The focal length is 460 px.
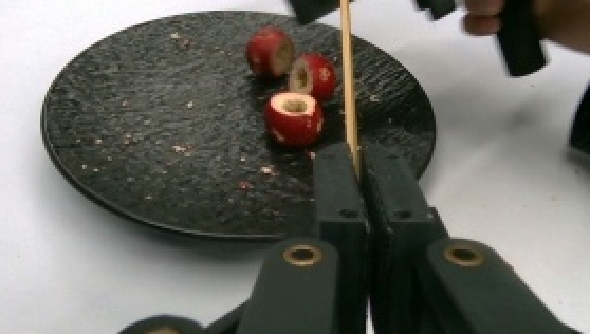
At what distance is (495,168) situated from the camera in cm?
26.4

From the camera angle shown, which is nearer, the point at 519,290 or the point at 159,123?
the point at 519,290

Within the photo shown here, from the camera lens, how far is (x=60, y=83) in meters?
0.242

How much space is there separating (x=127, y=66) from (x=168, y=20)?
55mm

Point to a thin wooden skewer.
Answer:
(345, 30)

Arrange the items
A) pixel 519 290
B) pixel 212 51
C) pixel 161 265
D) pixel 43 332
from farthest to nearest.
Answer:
pixel 212 51, pixel 161 265, pixel 43 332, pixel 519 290

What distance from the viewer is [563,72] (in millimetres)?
359

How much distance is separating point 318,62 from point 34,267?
0.171 meters

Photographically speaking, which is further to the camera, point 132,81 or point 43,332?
point 132,81

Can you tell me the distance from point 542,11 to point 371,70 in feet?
0.344

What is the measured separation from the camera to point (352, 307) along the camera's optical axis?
0.079 m

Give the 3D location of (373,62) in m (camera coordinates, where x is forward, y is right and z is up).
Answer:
(0.299, 0.052, 0.069)

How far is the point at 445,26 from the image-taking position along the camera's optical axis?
1.332 ft

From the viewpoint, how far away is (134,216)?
7.19 inches

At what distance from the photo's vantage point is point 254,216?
19.6cm

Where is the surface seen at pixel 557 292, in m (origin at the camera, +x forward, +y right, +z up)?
(0.202, 0.117, -0.056)

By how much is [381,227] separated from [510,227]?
0.178 m

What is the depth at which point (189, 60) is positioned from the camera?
0.965ft
